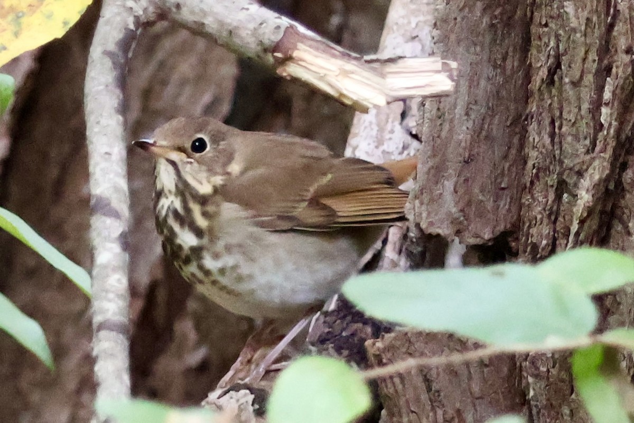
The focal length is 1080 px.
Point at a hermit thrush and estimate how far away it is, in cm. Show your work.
Position in the image: (267, 214)
Endpoints: (155, 193), (402, 218)
Size in the image = √((402 - 155)² + (218 - 193)²) = 248 px
Real size ≈ 10.3 cm
Distance from the camera = focal length × real size / size in the image = 1080 × 10.3 / 248 = 44.9 cm
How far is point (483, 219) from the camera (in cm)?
35.9
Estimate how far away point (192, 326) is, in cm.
58.0
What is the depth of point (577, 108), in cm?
32.6
